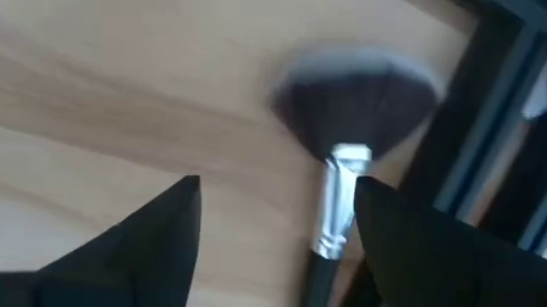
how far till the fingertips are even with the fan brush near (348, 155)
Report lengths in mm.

Estimated 38 millimetres.

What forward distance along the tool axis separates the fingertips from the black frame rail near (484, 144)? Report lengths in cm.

Something like 4.4 centimetres.

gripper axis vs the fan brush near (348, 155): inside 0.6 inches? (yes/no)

no

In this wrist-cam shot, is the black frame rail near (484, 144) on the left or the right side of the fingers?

I'm going with right.

